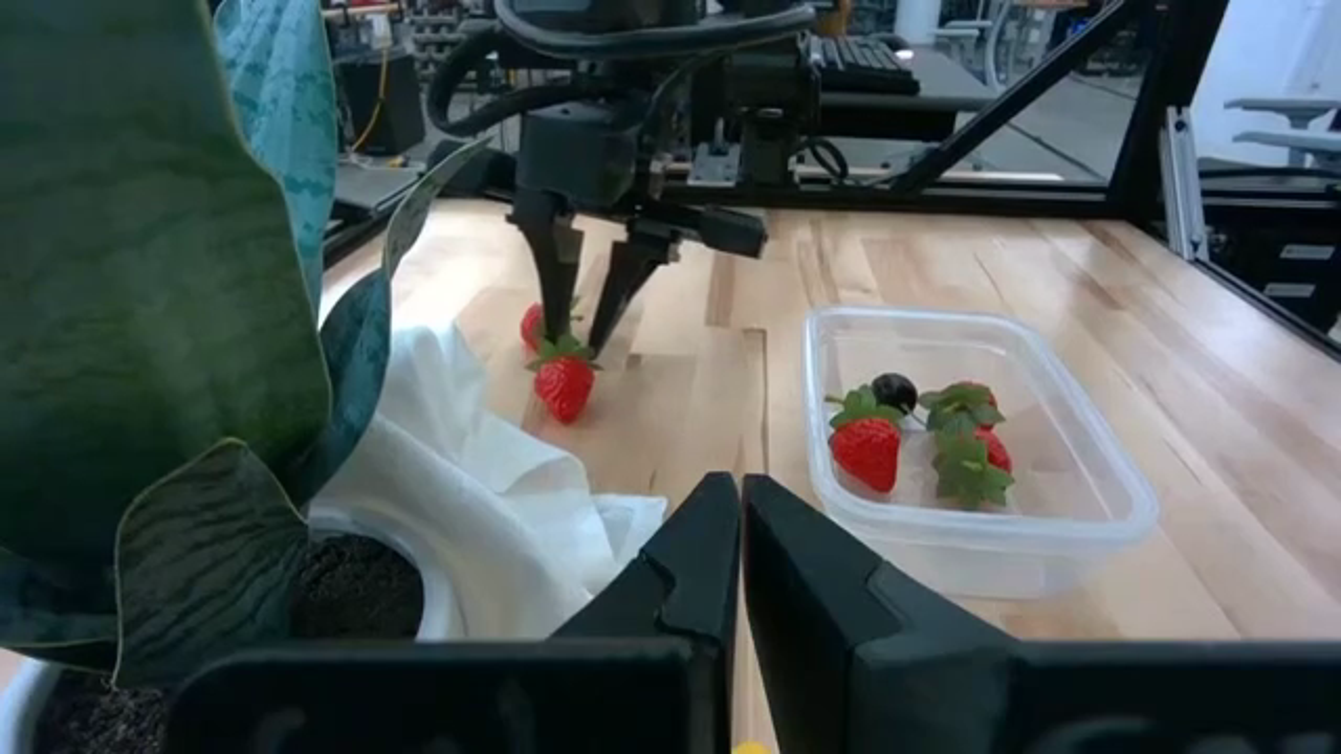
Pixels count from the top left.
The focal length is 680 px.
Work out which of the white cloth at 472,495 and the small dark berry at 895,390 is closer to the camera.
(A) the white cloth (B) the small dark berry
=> (A) the white cloth
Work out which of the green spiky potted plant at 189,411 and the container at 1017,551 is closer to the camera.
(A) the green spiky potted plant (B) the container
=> (A) the green spiky potted plant
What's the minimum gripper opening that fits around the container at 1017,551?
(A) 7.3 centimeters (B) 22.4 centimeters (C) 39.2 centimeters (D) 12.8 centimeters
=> (D) 12.8 centimeters
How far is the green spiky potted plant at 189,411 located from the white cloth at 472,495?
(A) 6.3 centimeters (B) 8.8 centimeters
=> (B) 8.8 centimeters
